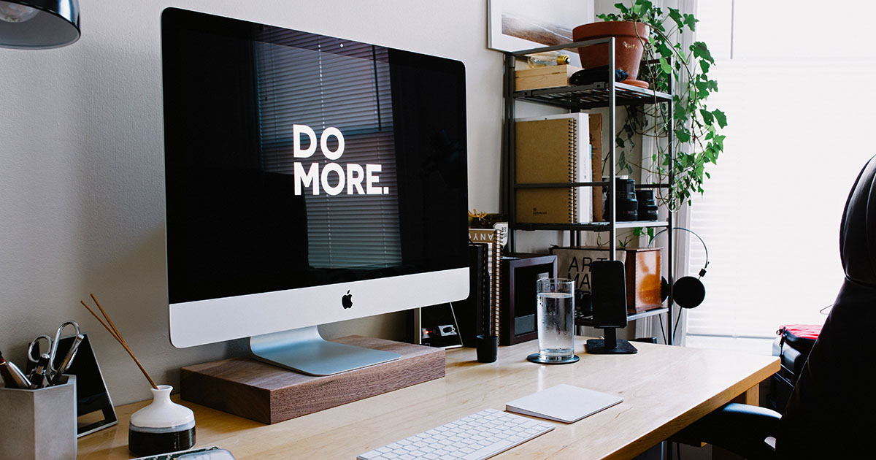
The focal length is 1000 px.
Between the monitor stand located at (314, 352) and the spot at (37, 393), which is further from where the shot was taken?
the monitor stand located at (314, 352)
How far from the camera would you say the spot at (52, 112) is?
approximately 4.3 feet
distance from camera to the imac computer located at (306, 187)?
approximately 4.6 feet
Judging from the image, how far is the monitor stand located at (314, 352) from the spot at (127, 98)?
approximately 1.5 feet
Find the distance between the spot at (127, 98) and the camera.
approximately 4.6 feet
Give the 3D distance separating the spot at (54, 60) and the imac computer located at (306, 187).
approximately 1.2 feet
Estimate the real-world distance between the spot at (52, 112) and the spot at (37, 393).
approximately 1.3 feet
